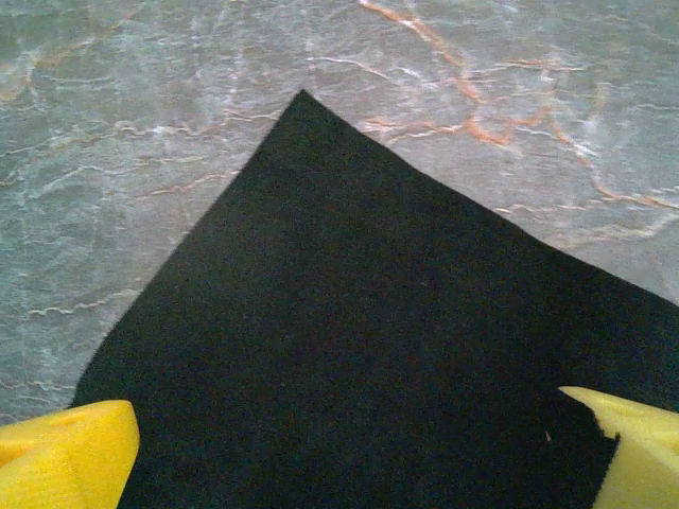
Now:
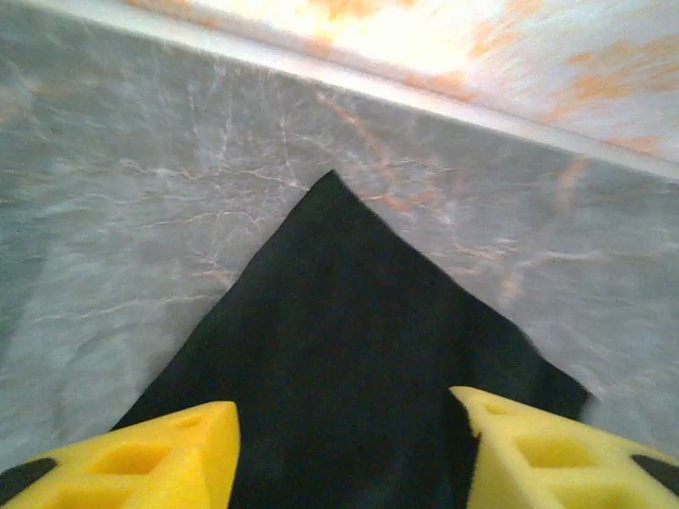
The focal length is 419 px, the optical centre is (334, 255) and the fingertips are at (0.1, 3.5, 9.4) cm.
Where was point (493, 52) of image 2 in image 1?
out of view
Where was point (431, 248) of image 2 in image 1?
[553, 199]
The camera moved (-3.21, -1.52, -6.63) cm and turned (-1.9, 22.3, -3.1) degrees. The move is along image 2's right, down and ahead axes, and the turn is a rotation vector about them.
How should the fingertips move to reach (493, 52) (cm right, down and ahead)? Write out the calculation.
In image 1: out of view, so can't triangulate
Depth by eye ≈ 19.5 cm
Right of the camera ≈ 7.5 cm
Down from the camera ≈ -9.6 cm
From the fingertips = (right, down, depth) − fingertips = (7.5, -9.6, 19.5) − (0.1, 3.5, 9.4) = (7.4, -13.1, 10.1) cm
Between the fingers? no
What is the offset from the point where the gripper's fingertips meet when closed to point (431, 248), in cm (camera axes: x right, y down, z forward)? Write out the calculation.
In image 1: (553, 199)
Lens distortion: small
With the camera's turn undone = (553, 199) rotated by (1.9, -22.3, 3.1) degrees = (376, 198)
Parallax in x = 376 − 431 = -55 px
Pixels from centre = 376 − 334 = 42 px
Depth = (focal length × move right − pixels from centre × move ahead) ÷ parallax = (419 × (-3.21) − 42 × (-6.63)) ÷ (-55) = (-1344.99 − (-278.46)) ÷ (-55) = -1066.53 ÷ (-55) = 19.4 cm
Right of the camera = (x − centre x) × depth ÷ focal length = (431 − 334) × 19.4 ÷ 419 = 4.5 cm
Down from the camera = (y − centre y) × depth ÷ focal length = (248 − 255) × 19.4 ÷ 419 = -0.3 cm
From the fingertips = (right, down, depth) − fingertips = (4.5, -0.3, 19.4) − (0.1, 3.5, 9.4) = (4.4, -3.8, 10.0) cm
Between the fingers? no
